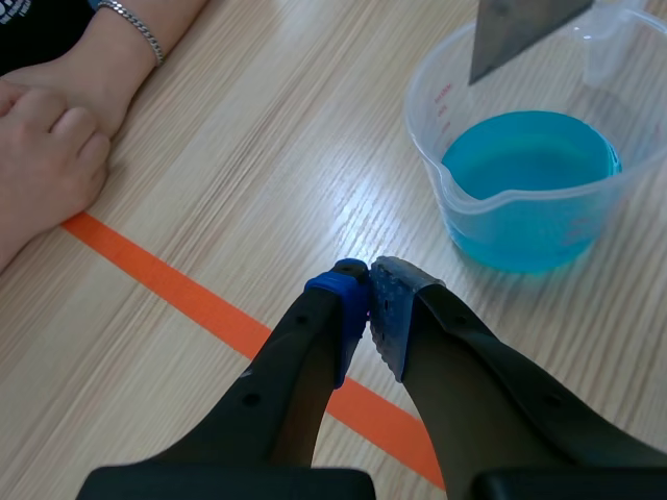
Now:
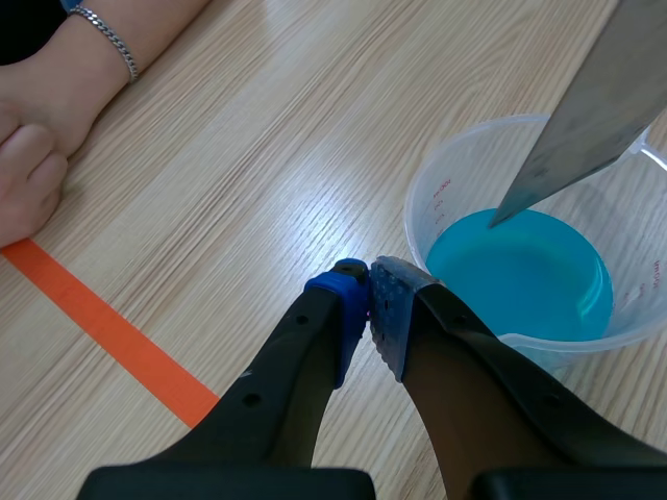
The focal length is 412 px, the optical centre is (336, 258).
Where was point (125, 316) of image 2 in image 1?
[172, 264]
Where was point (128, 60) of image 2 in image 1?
[153, 44]
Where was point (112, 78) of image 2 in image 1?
[140, 62]
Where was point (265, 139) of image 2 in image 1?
[283, 96]
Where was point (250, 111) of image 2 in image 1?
[267, 74]
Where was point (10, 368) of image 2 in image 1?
[81, 319]
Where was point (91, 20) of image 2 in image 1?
[116, 10]
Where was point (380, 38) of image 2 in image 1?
out of view
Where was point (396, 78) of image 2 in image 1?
[402, 21]
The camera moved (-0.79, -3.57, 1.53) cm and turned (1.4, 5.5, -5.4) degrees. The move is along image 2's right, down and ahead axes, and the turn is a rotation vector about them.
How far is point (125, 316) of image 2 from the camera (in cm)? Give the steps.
In image 1: (172, 264)
Lens distortion: small
Without the rotation = (172, 264) rotated by (-1.4, -5.5, 5.4) degrees = (124, 256)
Shift in y = 256 - 316 = -60 px
Pixels from centre = 256 - 258 = -2 px
Depth = (focal length · move down - pixels from centre · move ahead) / shift = (412 · (-3.57) - (-2) · 1.53) / (-60) = (-1470.84 - (-3.06)) / (-60) = -1467.78 / (-60) = 24.5 cm
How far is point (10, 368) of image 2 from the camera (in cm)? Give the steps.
In image 1: (81, 319)
Lens distortion: small
Without the rotation = (81, 319) rotated by (-1.4, -5.5, 5.4) degrees = (16, 306)
Shift in y = 306 - 368 = -62 px
Pixels from centre = 306 - 258 = 48 px
Depth = (focal length · move down - pixels from centre · move ahead) / shift = (412 · (-3.57) - 48 · 1.53) / (-62) = (-1470.84 - 73.44) / (-62) = -1544.28 / (-62) = 24.9 cm
